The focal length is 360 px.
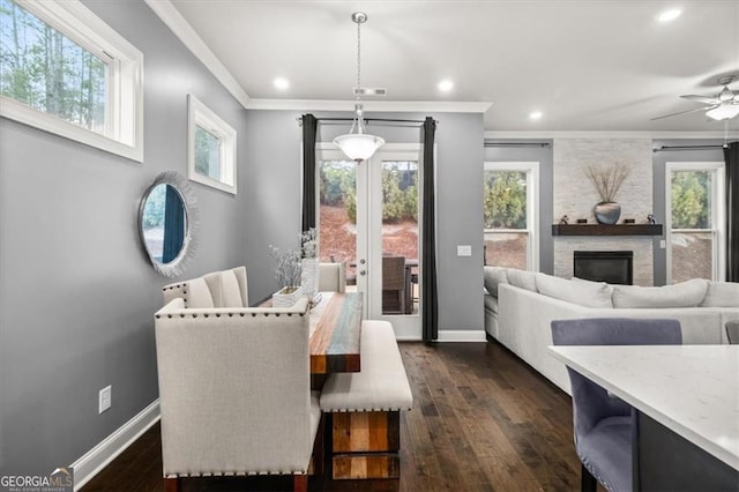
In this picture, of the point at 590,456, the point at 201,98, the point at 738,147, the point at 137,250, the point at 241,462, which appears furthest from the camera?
the point at 738,147

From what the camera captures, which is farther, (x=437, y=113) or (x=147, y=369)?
(x=437, y=113)

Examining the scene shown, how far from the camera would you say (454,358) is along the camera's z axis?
3785mm

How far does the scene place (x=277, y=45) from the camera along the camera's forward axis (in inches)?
124

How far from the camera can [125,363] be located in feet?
7.02

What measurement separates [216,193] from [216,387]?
8.47 feet

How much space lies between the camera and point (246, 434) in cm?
146

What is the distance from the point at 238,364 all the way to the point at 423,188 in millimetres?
3418

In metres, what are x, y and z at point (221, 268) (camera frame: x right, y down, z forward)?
(-1.52, 0.23, 3.65)

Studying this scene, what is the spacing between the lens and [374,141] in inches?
116

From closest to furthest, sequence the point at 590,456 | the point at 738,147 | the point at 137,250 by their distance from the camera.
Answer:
the point at 590,456
the point at 137,250
the point at 738,147

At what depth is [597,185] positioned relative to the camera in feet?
18.9

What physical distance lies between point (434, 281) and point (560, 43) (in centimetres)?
266

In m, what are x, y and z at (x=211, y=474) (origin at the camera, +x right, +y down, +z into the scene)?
(-0.66, 0.95, 1.48)

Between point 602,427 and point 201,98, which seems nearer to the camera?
point 602,427

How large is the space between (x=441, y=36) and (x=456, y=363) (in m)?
3.05

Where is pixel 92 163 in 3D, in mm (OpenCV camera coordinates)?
(-1460, -436, 1877)

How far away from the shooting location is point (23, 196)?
1.50 meters

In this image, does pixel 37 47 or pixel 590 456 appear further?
pixel 37 47

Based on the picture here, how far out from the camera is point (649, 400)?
0.80 m

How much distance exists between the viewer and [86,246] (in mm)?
1827

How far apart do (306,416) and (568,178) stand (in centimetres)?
580

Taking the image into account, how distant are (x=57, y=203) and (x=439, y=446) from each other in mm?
2387
